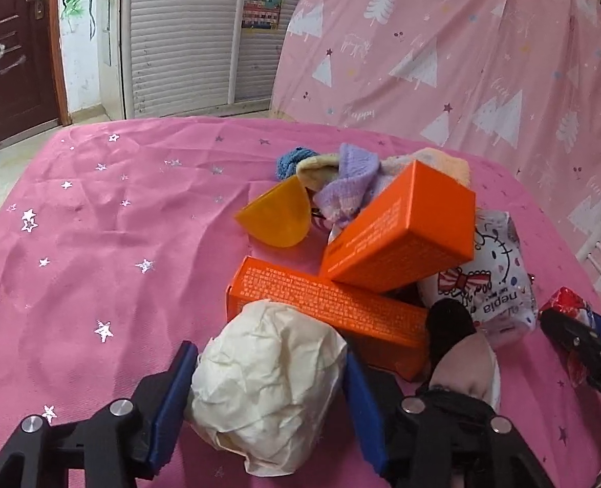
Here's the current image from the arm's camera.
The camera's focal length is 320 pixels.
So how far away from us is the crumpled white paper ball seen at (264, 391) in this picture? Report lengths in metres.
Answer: Roughly 0.080 m
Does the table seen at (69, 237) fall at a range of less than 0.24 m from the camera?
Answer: Yes
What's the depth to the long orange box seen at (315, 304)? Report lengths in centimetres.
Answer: Roughly 12.2 cm
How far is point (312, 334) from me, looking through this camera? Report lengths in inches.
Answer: Roughly 3.7 in
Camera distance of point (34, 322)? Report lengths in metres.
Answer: Roughly 0.106 m
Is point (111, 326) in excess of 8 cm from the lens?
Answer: Yes
